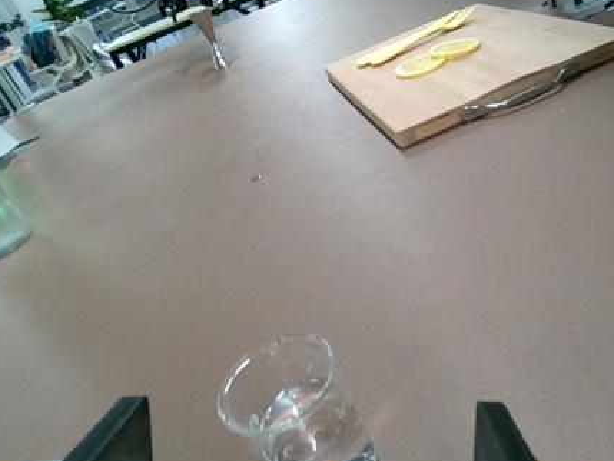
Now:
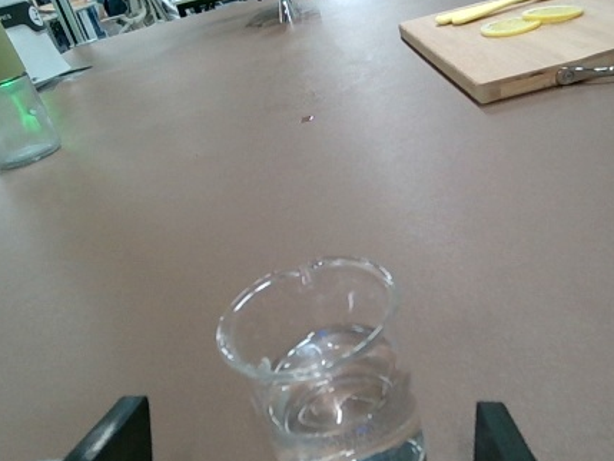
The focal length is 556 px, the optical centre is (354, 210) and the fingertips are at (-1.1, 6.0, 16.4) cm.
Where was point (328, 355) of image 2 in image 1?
[297, 404]
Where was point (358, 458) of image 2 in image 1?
out of view
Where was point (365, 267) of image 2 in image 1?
[311, 338]
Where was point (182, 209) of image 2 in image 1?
[161, 284]
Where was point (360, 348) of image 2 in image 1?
[320, 395]
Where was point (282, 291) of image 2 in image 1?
[258, 364]
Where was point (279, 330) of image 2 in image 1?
[260, 392]
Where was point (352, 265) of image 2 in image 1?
[302, 339]
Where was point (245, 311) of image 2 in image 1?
[234, 387]
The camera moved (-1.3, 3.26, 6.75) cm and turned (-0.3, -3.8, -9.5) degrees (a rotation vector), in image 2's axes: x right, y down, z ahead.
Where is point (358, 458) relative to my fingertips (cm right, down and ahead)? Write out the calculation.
In image 1: out of view, so can't triangulate
Estimated depth ≈ 14.7 cm
Right of the camera = (x - centre x) * depth / focal length = (358 - 354) * 14.7 / 556 = 0.1 cm
Down from the camera = (y - centre y) * depth / focal length = (458 - 210) * 14.7 / 556 = 6.6 cm
Offset = (right, down, depth) - fingertips = (0.1, 6.6, 14.7) - (-1.1, 6.0, 16.4) = (1.2, 0.6, -1.7) cm
Is that point where the fingertips would close? yes
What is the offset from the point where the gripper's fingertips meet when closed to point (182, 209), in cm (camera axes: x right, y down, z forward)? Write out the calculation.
In image 1: (161, 284)
Lens distortion: small
With the camera's turn undone = (161, 284) rotated by (0.3, 3.8, 9.5) degrees = (192, 250)
Disparity in y = 250 - 209 = 41 px
Pixels from centre = 250 - 210 = 40 px
Depth = (focal length * move down - pixels from centre * move ahead) / disparity = (556 * 3.26 - 40 * 6.75) / 41 = (1812.56 - 270) / 41 = 1542.56 / 41 = 37.6 cm
Right of the camera = (x - centre x) * depth / focal length = (182 - 354) * 37.6 / 556 = -11.6 cm
Down from the camera = (y - centre y) * depth / focal length = (209 - 210) * 37.6 / 556 = -0.1 cm
Offset = (right, down, depth) - fingertips = (-11.6, -0.1, 37.6) - (-1.1, 6.0, 16.4) = (-10.5, -6.1, 21.2) cm
Is that point where the fingertips would close? no
